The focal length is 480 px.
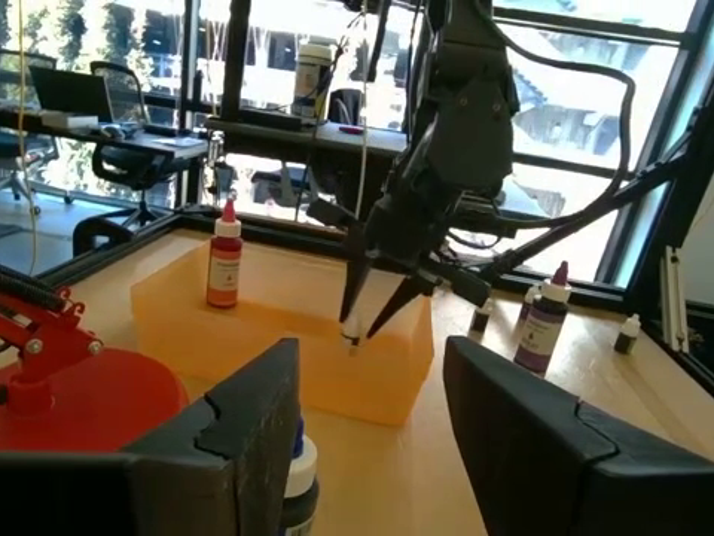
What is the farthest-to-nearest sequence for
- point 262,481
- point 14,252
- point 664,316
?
point 14,252
point 664,316
point 262,481

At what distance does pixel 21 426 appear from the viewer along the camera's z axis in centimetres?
26.9

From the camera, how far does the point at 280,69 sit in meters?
3.083

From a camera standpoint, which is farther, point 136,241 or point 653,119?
point 653,119

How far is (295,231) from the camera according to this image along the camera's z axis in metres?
0.837

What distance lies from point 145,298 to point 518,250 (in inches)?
22.64

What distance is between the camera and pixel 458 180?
35.7 centimetres

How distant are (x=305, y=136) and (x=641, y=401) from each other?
832 millimetres

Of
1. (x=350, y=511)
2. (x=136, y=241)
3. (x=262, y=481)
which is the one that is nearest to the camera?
(x=262, y=481)

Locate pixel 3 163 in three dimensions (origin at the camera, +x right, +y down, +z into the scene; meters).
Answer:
(-2.301, -0.684, 2.938)

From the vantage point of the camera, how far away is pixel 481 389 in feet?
0.283

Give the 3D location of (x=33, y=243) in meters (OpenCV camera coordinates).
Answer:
(-1.800, -0.137, 2.524)

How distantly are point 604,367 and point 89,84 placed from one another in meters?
2.290

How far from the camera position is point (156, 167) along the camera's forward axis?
6.460 ft

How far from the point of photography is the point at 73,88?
2071 millimetres

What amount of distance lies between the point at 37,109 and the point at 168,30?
1403 millimetres

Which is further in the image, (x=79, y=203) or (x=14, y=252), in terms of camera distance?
(x=79, y=203)

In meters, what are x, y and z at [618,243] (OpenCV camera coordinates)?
(1.461, -0.137, 2.832)

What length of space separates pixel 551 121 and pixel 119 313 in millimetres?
3443

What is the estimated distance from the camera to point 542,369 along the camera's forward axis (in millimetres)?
536

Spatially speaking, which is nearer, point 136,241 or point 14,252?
point 136,241

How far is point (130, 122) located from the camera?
219.2cm

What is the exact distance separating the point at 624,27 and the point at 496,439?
12.918 feet
